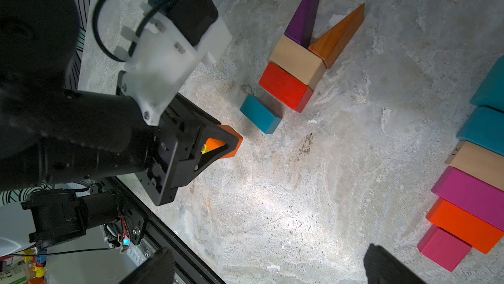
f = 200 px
To keep the brown wooden wedge seen at (339, 36) in view, which half of the photo should you cover, the left or right? Answer in JSON.
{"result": "left"}

Would a small move of the gripper to the camera's right take it farther from the purple wooden wedge seen at (303, 19)? Answer in JSON.
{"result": "no"}

